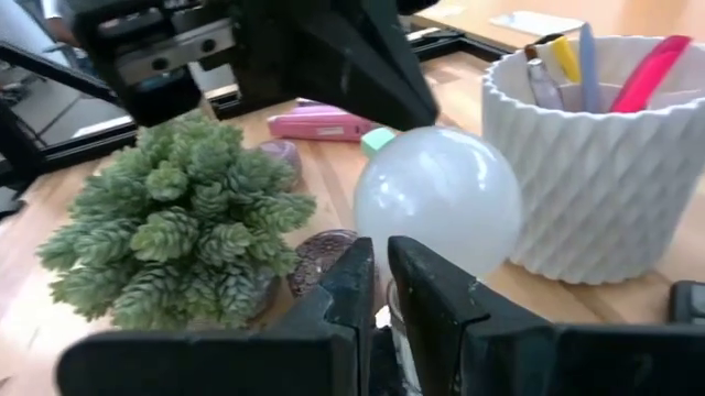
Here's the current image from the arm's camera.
If the camera photo were rotated 180 degrees, which side of the potted succulent would the white lightbulb appear on: left or right?

Left.

Wiping the photo from its right edge toward its left edge, which gets reached sooner, the white lightbulb or the potted succulent?

The white lightbulb.

